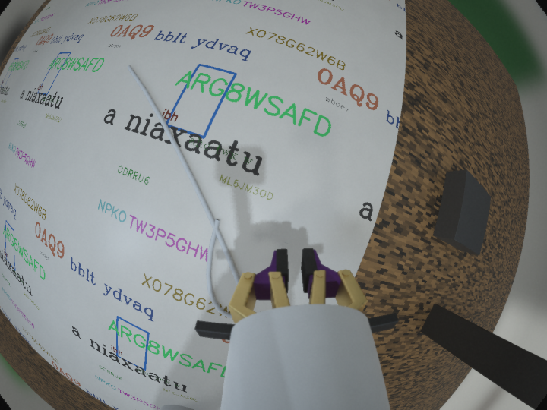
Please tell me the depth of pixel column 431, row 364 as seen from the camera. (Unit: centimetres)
127.9 centimetres

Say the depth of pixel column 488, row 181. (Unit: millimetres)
1296 millimetres

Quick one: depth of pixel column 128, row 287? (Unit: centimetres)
18.2 centimetres

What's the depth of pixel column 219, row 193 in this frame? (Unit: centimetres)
19.4 centimetres

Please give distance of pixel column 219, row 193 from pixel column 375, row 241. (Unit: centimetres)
114.0 centimetres

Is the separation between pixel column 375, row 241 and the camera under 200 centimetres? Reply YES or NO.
YES

